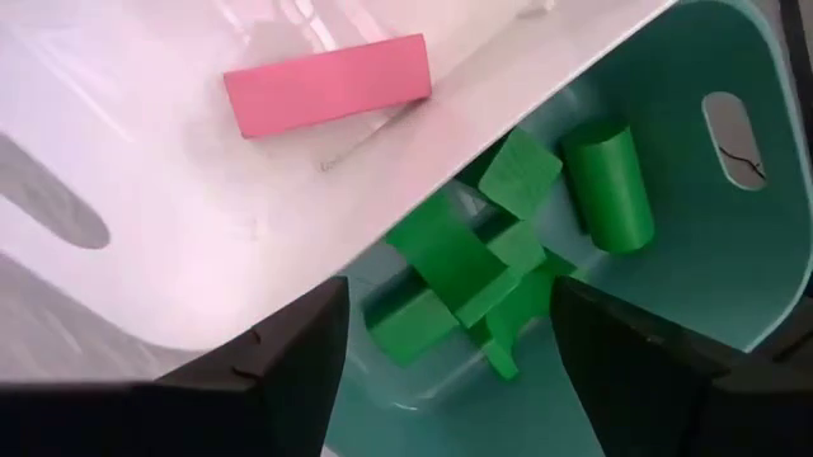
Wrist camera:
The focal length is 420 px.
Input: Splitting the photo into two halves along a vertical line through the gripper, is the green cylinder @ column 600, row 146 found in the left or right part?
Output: right
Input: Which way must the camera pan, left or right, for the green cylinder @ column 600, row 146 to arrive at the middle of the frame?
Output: right
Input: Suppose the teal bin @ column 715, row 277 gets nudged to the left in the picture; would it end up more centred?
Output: yes
